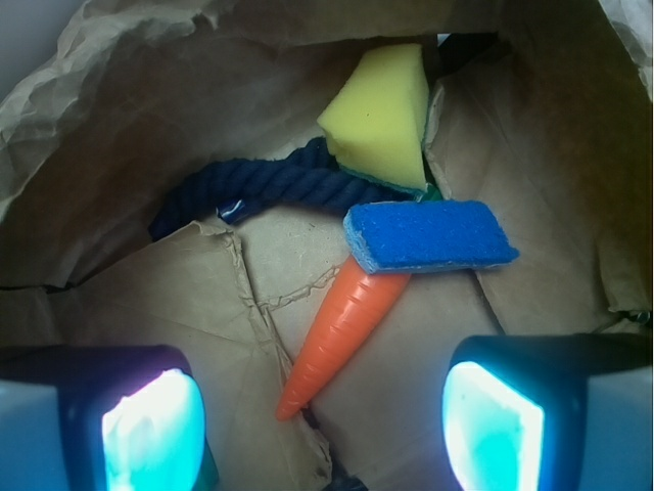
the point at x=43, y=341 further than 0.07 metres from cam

Yes

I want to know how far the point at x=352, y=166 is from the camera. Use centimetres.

Around 14.2 centimetres

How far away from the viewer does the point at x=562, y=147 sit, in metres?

Around 0.159 metres

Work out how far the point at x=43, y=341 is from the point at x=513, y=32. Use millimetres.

Around 232 millimetres

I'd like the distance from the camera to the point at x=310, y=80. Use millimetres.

Around 166 millimetres

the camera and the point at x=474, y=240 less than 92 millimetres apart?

No

